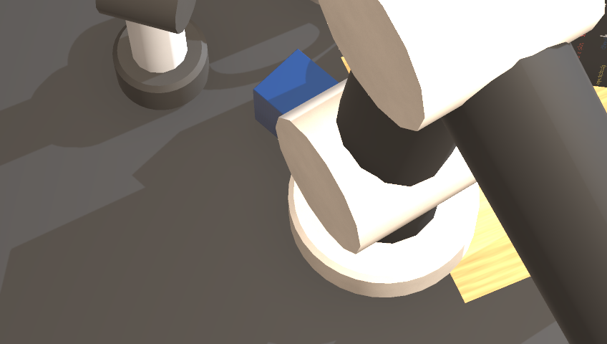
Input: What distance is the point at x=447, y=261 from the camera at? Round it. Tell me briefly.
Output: The depth is 1.20 meters.
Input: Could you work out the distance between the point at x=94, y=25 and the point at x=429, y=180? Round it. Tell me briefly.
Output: Close to 0.35 meters.
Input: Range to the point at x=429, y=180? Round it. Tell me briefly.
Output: The point at x=429, y=180 sits about 1.11 meters away.
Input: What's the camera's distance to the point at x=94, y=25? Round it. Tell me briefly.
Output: That's 1.32 meters.
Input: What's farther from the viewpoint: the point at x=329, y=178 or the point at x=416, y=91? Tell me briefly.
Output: My answer is the point at x=329, y=178.
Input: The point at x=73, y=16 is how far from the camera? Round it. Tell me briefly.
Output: It's about 1.33 meters away.
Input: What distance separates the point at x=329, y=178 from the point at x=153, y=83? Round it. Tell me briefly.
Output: Estimated: 0.22 meters.
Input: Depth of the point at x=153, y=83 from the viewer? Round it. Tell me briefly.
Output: I'd estimate 1.26 meters.
